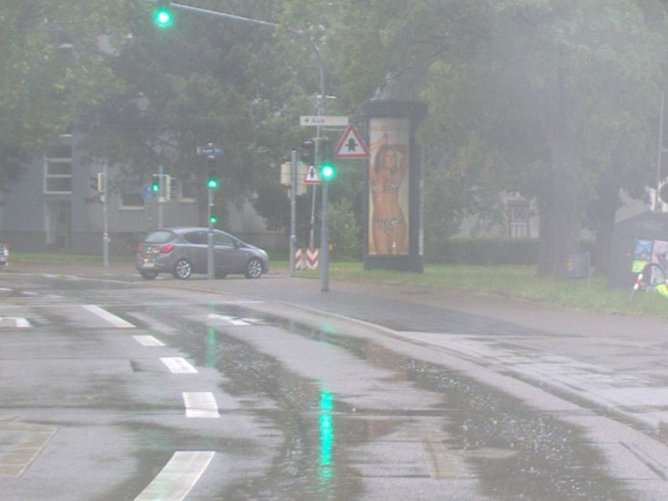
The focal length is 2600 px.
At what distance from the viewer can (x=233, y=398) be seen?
21.3 m

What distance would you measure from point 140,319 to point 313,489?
17700 mm

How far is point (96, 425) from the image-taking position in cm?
1851

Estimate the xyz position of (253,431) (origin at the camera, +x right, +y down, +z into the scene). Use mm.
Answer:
(-557, 1243, 18004)

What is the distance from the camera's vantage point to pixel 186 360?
2726 cm

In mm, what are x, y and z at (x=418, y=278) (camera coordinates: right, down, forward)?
(1827, 616, 56222)

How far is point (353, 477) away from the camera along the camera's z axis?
180 feet

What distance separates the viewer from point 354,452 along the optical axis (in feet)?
180

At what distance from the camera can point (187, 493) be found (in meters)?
14.1

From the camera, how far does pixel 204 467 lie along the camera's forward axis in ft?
50.8

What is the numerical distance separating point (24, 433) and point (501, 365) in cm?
965

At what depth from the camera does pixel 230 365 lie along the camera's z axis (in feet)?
85.0

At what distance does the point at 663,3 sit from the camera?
49.7 m

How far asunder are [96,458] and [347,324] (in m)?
39.1

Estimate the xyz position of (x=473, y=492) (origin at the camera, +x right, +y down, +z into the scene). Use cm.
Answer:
(77, 132, 1433)
